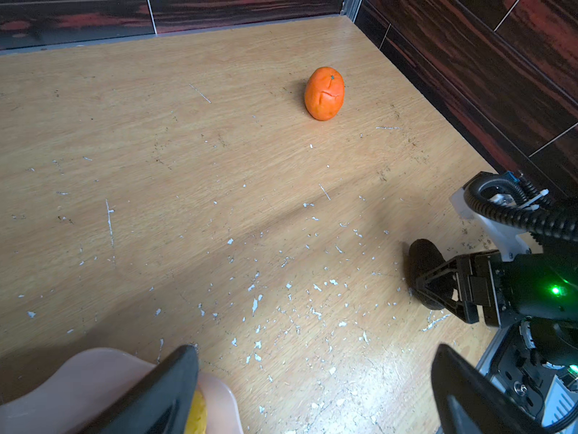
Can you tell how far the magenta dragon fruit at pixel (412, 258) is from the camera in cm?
I don't see the magenta dragon fruit anywhere in the frame.
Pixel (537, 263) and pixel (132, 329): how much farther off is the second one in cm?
Approximately 7.0 cm
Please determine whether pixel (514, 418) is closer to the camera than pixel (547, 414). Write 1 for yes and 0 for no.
1
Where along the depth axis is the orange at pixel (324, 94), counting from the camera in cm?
Approximately 39.8 cm
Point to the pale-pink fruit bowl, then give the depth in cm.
(81, 379), 18.8 cm
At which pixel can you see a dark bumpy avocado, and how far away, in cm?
(423, 267), 32.1 cm
